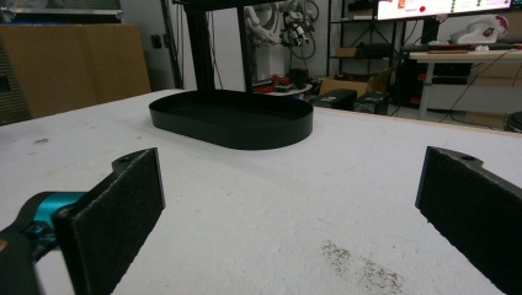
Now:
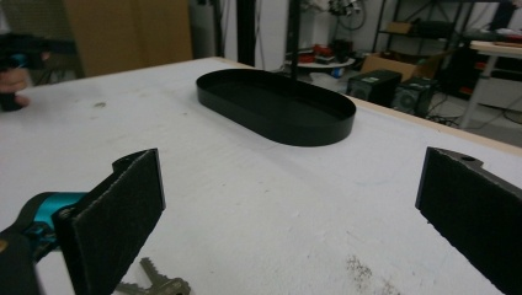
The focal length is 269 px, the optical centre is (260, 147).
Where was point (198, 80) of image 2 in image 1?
[151, 105]
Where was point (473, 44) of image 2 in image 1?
[412, 55]
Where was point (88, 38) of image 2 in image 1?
[38, 90]
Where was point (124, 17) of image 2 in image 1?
[77, 66]
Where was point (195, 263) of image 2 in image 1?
[146, 280]
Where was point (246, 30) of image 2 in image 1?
[203, 65]
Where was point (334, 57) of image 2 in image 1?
[292, 84]
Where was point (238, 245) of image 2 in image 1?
[198, 252]
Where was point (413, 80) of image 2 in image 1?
[367, 95]
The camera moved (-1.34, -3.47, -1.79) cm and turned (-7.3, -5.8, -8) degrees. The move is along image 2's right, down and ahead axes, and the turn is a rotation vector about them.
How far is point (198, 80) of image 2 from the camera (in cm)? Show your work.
Same point in image 1: (151, 105)
Lens distortion: small
With the camera's turn undone = (151, 105) rotated by (7.3, 5.8, 8) degrees = (188, 58)
Parallax in y = 58 - 80 = -22 px
Pixels from centre = 58 - 147 = -89 px
Depth = (focal length · move down - pixels from centre · move ahead) / parallax = (269 · (-3.47) - (-89) · (-1.79)) / (-22) = (-933.43 - 159.31) / (-22) = -1092.74 / (-22) = 49.7 cm
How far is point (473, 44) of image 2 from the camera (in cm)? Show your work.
Same point in image 1: (412, 55)
Lens distortion: small
With the camera's turn undone = (412, 55) rotated by (7.3, 5.8, 8) degrees = (475, 34)
Parallax in y = 34 - 44 = -10 px
Pixels from centre = 34 - 147 = -113 px
Depth = (focal length · move down - pixels from centre · move ahead) / parallax = (269 · (-3.47) - (-113) · (-1.79)) / (-10) = (-933.43 - 202.27) / (-10) = -1135.7 / (-10) = 113.6 cm
